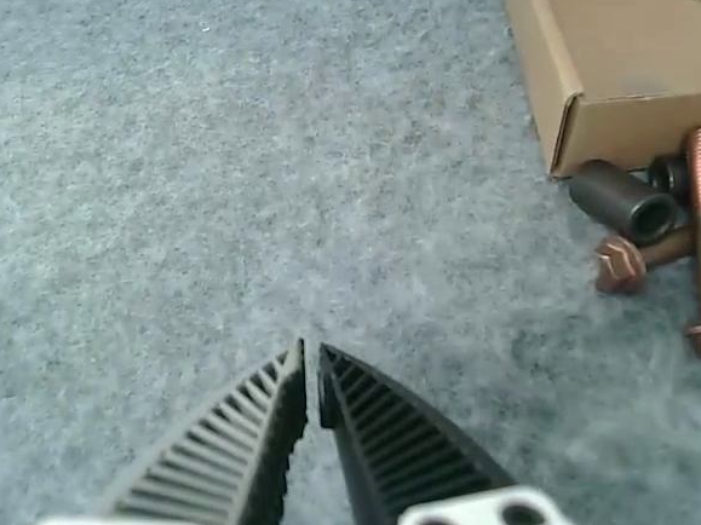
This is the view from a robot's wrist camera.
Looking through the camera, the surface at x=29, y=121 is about 0.27 m away.
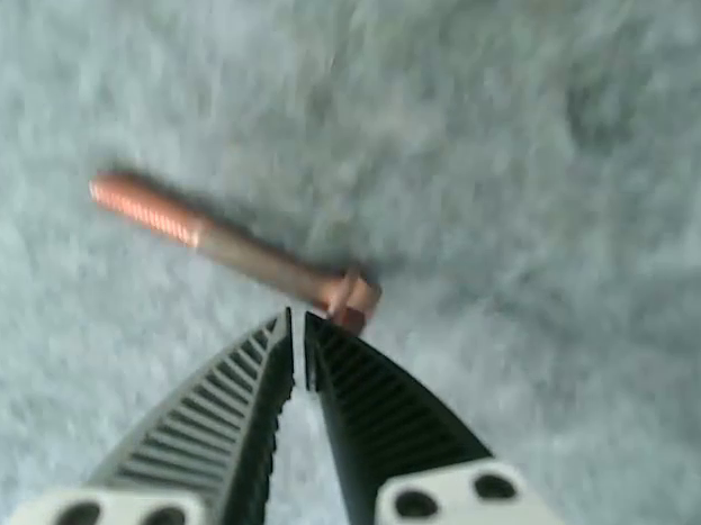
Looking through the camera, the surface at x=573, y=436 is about 0.15 m away.
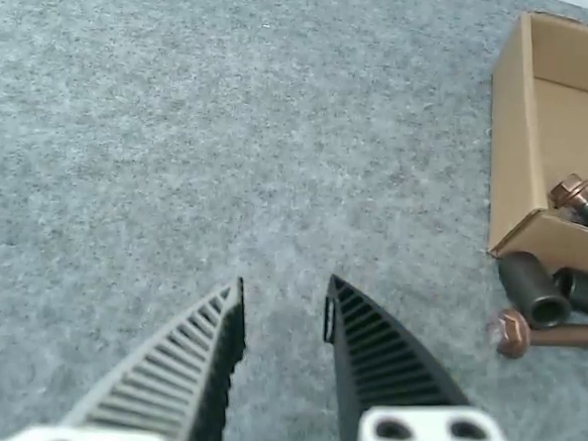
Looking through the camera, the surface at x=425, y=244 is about 0.21 m away.
